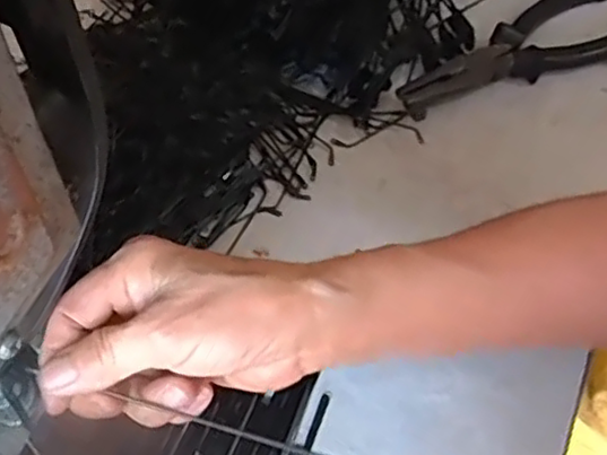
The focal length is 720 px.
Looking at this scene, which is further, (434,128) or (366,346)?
(434,128)

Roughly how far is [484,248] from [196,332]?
12.4 centimetres

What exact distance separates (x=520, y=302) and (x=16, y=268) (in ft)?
0.68

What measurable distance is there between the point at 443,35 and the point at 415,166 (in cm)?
9.7

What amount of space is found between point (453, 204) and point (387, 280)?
0.489 feet

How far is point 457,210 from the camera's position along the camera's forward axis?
43.1 centimetres

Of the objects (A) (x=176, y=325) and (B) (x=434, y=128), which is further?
(B) (x=434, y=128)

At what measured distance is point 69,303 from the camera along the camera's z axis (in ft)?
0.96

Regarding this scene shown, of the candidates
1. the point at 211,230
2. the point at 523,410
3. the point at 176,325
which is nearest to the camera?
the point at 176,325

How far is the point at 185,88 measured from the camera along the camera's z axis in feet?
1.41

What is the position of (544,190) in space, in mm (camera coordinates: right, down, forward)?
(134, -23, 440)

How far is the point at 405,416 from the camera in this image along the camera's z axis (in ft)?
1.21

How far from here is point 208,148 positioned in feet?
1.39

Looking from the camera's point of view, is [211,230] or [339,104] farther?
[339,104]

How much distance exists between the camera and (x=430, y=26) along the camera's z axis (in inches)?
18.74

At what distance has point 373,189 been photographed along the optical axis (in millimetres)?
430

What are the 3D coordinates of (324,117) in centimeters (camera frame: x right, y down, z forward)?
(1.2, -6.8, 44.8)

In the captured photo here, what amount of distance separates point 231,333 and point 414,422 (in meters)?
0.13

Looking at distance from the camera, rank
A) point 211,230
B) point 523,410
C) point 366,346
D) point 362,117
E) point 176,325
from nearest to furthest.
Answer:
point 176,325 < point 366,346 < point 523,410 < point 211,230 < point 362,117

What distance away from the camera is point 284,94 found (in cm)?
45.3

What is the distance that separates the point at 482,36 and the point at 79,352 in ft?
1.09

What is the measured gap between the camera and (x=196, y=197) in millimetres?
410

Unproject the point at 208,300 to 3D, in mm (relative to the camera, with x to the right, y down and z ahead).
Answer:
(-36, 27, 272)
